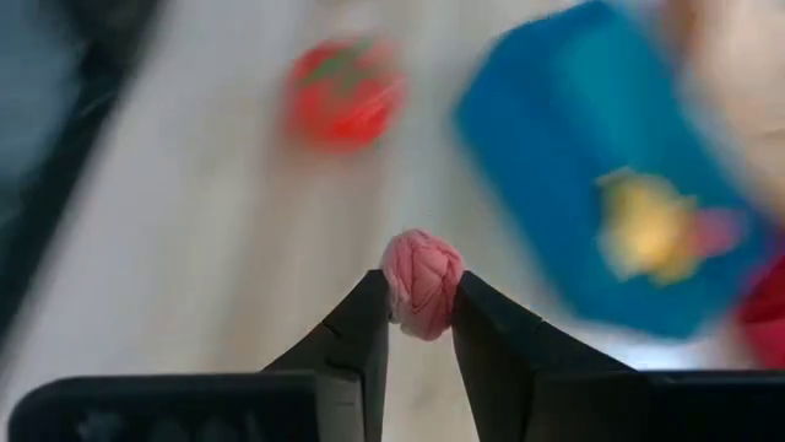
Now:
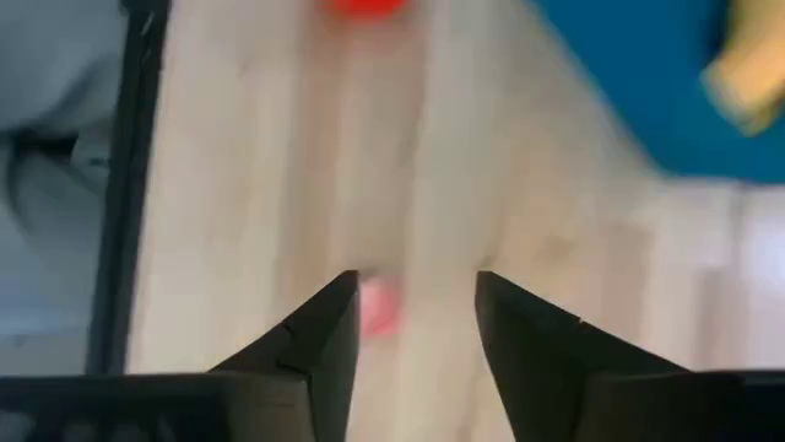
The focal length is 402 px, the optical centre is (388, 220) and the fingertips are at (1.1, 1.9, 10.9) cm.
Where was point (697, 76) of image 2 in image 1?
[593, 238]
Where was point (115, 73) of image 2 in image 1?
[45, 149]
